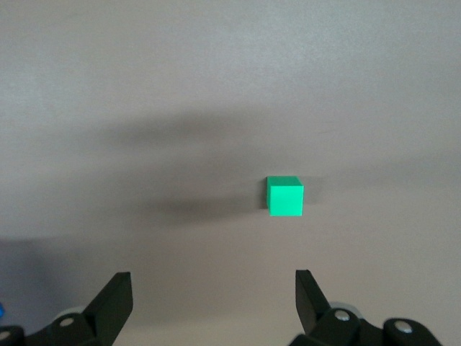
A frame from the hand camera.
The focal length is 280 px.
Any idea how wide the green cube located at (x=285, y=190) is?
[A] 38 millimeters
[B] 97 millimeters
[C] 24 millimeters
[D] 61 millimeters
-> [A]
